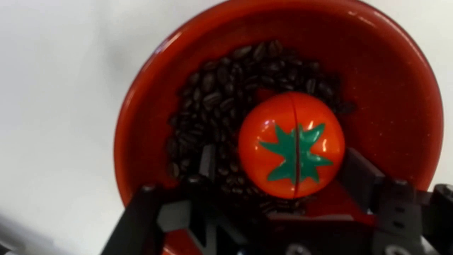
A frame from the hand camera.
depth from camera for the red bowl located at (340, 33)
(in millimeters)
123
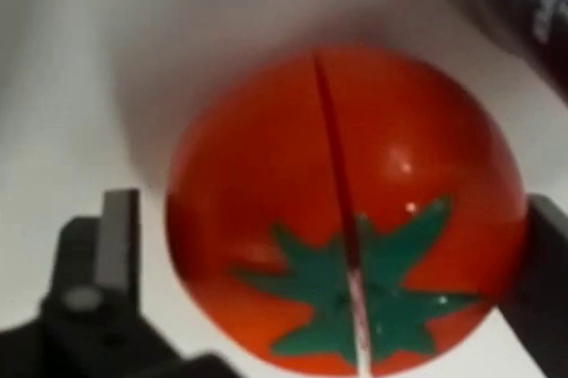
depth from camera for the tomato located at (343, 192)
(in millimeters)
138
